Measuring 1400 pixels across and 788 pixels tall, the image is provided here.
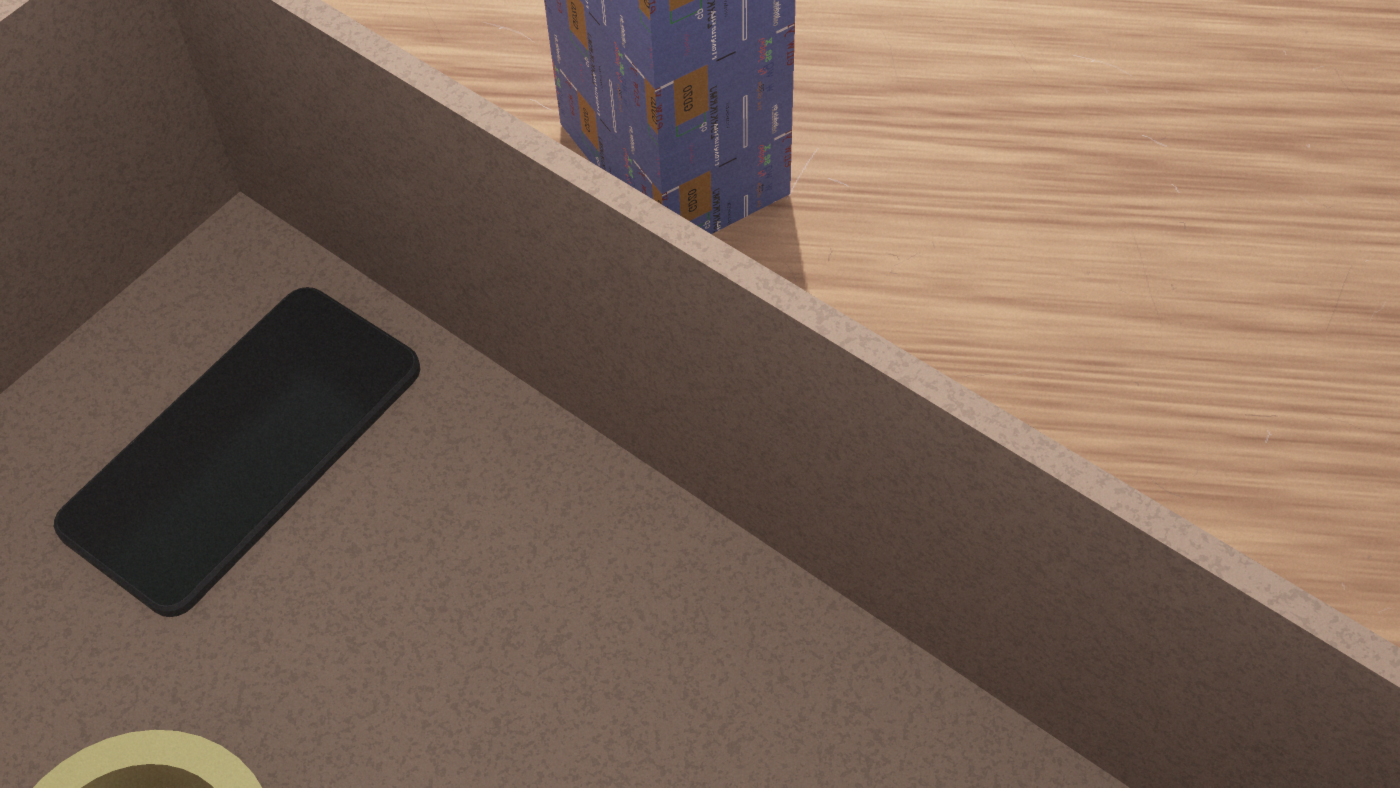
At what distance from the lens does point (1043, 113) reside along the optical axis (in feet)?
2.83

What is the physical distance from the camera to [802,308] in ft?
1.94

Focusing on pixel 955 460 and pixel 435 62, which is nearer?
pixel 955 460

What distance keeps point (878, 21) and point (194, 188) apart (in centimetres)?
34.7

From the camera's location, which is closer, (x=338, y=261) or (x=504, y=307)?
(x=504, y=307)

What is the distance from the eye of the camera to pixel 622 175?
81.9 cm

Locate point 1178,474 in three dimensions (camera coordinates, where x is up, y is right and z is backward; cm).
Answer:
(-3.4, 20.2, -75.0)

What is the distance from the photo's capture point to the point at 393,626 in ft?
2.35

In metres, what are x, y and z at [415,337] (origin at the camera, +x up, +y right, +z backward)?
(0.025, -0.127, -0.796)

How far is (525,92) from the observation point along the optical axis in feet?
2.89

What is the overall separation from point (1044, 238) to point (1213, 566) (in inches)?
12.28

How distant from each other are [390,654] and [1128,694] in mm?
288

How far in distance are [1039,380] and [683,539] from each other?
174 millimetres

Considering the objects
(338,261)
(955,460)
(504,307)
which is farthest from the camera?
(338,261)

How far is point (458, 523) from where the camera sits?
2.435 feet

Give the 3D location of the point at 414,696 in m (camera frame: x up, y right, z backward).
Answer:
(-0.119, -0.112, -0.699)

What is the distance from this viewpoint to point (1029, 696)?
67.3 cm

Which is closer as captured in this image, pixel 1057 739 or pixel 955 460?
pixel 955 460

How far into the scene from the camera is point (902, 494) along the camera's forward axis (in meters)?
0.63

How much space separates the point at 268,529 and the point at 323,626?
2.05 inches

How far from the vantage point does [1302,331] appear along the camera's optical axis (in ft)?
2.59

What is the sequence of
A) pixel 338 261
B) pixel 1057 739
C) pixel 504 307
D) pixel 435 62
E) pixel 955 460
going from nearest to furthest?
pixel 955 460
pixel 1057 739
pixel 504 307
pixel 338 261
pixel 435 62

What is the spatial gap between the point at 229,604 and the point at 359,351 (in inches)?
4.99
